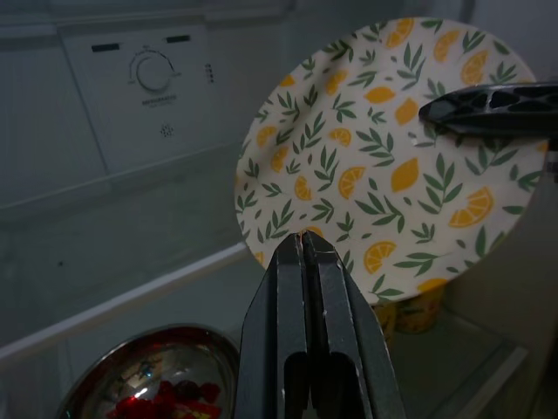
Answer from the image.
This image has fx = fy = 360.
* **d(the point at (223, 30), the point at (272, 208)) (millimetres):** 337
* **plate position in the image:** (384, 167)
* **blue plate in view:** nope
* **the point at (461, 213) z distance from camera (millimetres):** 177
